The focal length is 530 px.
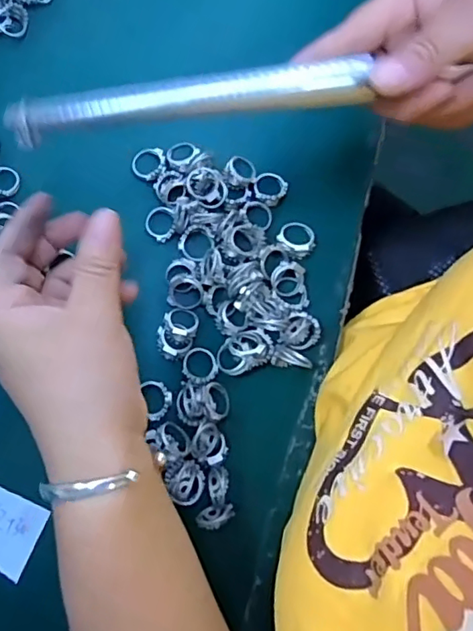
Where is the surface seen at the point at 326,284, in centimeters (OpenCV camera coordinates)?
(5.2, -2.3, 34.9)

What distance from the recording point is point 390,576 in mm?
199

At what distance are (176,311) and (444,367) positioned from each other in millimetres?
154

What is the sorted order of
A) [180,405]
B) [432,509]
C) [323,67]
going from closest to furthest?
1. [432,509]
2. [323,67]
3. [180,405]

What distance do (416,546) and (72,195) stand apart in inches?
10.58

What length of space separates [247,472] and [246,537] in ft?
0.112

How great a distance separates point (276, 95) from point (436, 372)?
14.4 cm

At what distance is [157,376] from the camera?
0.329 meters

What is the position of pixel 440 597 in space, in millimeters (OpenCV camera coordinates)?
(56, 79, 183)

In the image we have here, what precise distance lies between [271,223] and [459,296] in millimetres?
128

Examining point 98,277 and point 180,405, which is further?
point 180,405

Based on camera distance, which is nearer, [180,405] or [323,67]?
[323,67]

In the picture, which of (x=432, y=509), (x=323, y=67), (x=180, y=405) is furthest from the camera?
(x=180, y=405)

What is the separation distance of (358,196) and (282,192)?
0.053 meters

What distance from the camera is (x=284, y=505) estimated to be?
1.112ft

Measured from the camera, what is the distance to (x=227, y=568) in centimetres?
32.8

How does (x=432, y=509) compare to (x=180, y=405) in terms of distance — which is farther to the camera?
(x=180, y=405)

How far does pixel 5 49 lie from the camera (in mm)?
338

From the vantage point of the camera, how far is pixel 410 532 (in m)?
0.208

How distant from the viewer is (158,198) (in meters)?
0.339

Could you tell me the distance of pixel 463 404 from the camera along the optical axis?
233mm

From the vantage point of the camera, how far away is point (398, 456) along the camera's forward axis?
0.766 ft

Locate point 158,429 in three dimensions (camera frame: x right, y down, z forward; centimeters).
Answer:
(-5.0, 6.3, 32.0)
